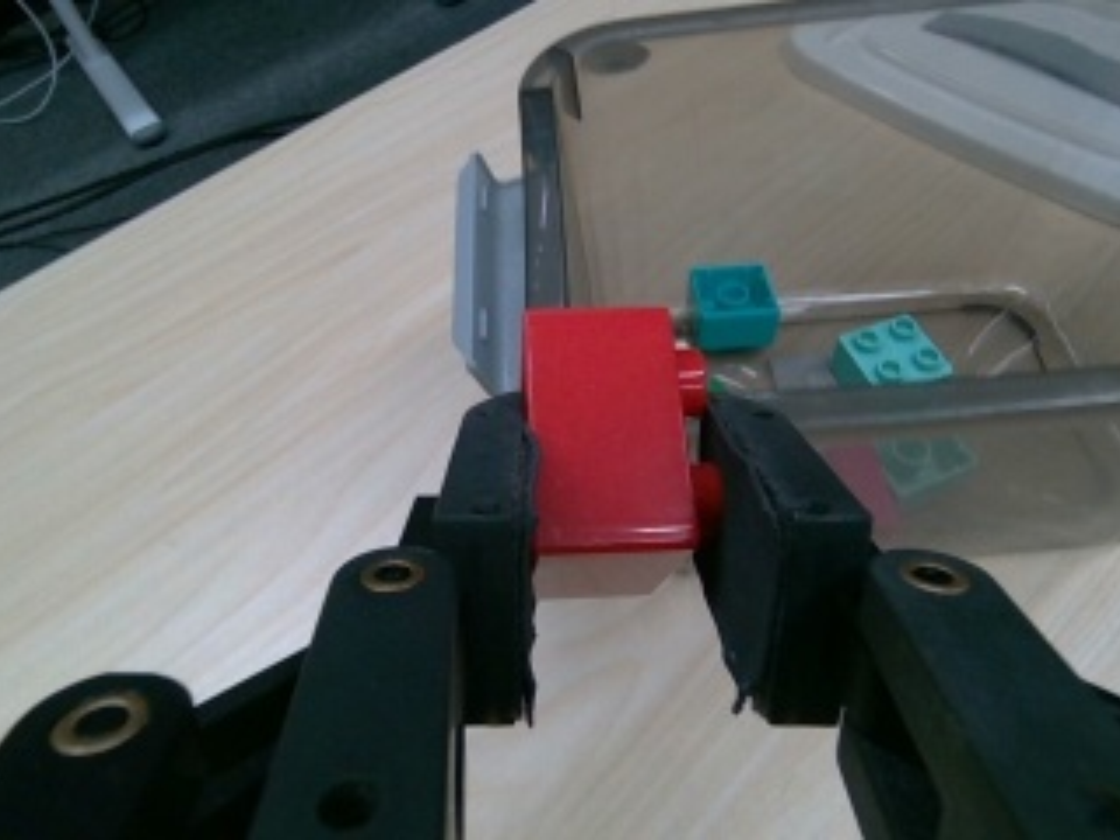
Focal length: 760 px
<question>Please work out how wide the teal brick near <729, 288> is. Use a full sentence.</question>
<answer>Width-wise, the teal brick near <729, 288> comes in at 3.6 cm.</answer>
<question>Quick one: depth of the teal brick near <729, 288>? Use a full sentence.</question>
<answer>From the lens, the teal brick near <729, 288> is about 31.9 cm away.</answer>
